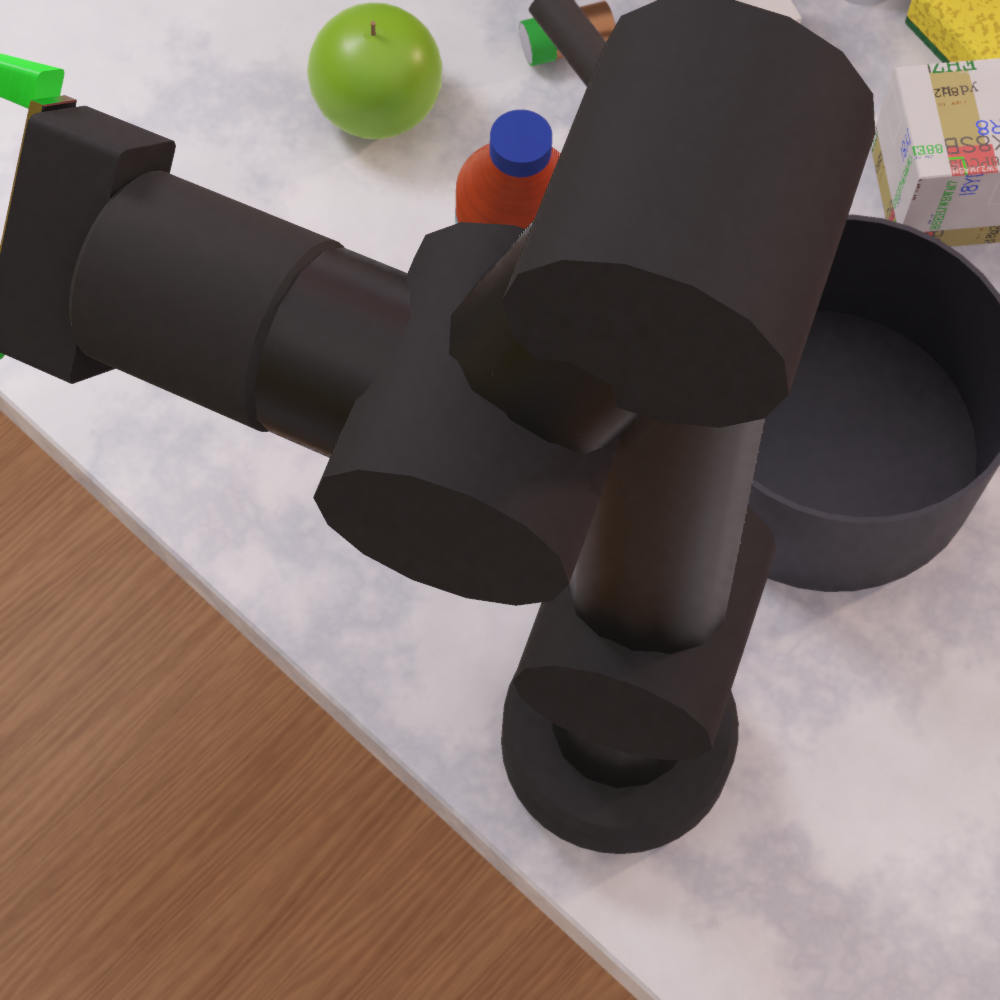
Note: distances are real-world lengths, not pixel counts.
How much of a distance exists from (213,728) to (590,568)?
111.7 cm

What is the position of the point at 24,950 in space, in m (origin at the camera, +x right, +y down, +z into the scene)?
(-0.388, 0.368, 1.859)

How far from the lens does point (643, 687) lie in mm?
911

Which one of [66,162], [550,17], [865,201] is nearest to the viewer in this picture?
[66,162]

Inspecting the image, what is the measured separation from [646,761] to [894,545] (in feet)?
0.561

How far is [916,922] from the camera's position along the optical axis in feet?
3.603

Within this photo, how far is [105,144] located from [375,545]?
0.163 m

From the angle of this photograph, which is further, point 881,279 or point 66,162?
point 881,279

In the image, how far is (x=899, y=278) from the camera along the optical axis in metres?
1.183

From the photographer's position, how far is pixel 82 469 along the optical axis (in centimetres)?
118.5

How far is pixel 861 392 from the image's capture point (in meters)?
1.210

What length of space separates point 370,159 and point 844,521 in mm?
360

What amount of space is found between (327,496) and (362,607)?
0.427 metres

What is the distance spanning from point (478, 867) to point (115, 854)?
0.991 feet

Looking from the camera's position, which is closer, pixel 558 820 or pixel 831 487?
pixel 558 820

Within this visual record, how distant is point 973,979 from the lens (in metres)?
1.088

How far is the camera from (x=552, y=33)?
1.165 meters

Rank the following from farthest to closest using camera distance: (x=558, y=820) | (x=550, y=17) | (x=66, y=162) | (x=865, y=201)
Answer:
(x=865, y=201) → (x=550, y=17) → (x=558, y=820) → (x=66, y=162)

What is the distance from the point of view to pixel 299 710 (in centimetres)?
194.9

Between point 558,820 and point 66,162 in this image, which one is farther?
point 558,820

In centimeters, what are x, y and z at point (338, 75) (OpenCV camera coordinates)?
(-8.6, -22.7, 121.8)

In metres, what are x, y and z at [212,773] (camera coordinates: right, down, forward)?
(-0.243, 0.231, 1.924)

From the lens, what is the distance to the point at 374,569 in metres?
1.166
